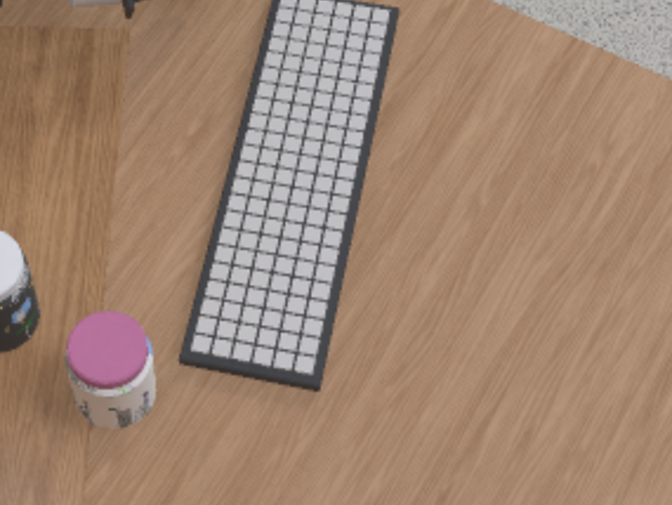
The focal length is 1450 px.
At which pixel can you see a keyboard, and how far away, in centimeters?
(293, 192), 139.2 centimeters

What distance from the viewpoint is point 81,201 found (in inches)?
54.79

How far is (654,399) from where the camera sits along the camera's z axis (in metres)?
1.327

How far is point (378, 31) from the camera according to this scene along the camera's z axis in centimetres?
149.0

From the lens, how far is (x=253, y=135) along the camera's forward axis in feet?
4.661

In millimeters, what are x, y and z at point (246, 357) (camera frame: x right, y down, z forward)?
(-80, 94, 1303)

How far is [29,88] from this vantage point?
4.767 feet

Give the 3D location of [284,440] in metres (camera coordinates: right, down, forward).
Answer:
(-0.046, 0.166, 1.285)

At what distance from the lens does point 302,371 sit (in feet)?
4.265

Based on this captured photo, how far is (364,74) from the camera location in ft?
4.802

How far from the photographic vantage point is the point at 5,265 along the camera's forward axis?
4.039 feet
